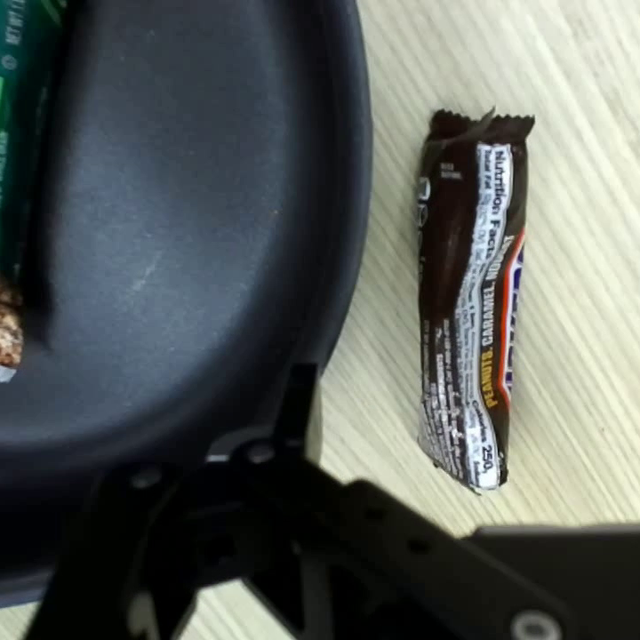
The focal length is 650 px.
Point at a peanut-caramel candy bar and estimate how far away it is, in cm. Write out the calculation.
Pixel: (471, 294)
Edges: (450, 475), (478, 120)
Span in the image = √((478 - 450)² + (475 - 120)²) = 356 px
Real span ≈ 11.6 cm
Distance from the camera = focal length · real span / span in the image = 650 · 11.6 / 356 = 21.2 cm
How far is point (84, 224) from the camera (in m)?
0.221
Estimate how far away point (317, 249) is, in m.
0.191
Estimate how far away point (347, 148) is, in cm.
15.8
